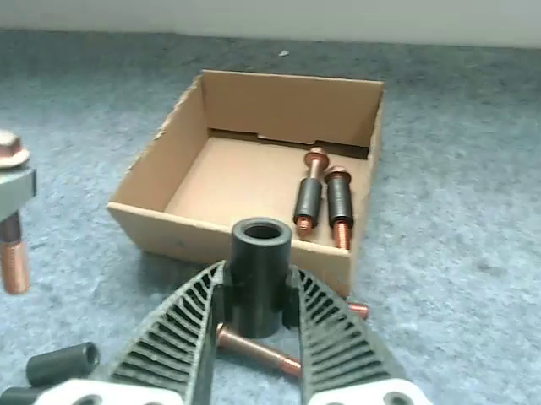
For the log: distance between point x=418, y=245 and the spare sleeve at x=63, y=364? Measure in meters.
about 0.224 meters
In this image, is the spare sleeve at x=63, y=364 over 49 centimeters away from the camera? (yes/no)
no
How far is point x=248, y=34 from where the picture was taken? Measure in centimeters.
about 45.9 centimeters
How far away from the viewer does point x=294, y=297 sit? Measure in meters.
about 0.113 meters
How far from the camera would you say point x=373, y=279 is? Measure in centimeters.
about 23.9 centimeters
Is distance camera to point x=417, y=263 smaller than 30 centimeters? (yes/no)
yes
